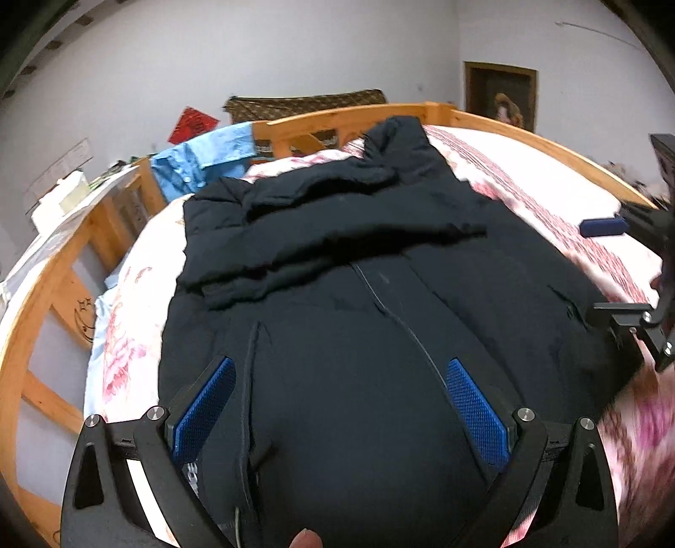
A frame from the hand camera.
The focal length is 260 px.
I'd like the distance from the camera to pixel 277,341. In inches, please. Format: JSON
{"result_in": 8.4}
Tell me the distance from the viewpoint to pixel 358,377. In inches, please. Format: JSON
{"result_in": 6.7}
Any idea how far pixel 392,133 is from pixel 277,341? In inches, please. Format: JSON
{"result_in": 17.5}
pixel 334,196 further than 20 inches from cam
Format: JSON
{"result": false}
Is pixel 390,491 nearer than 2 inches to the camera or not? Format: JSON
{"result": false}
What depth would a depth sensor at the camera report for pixel 501,468? In inches, please. Format: JSON
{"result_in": 1.9}
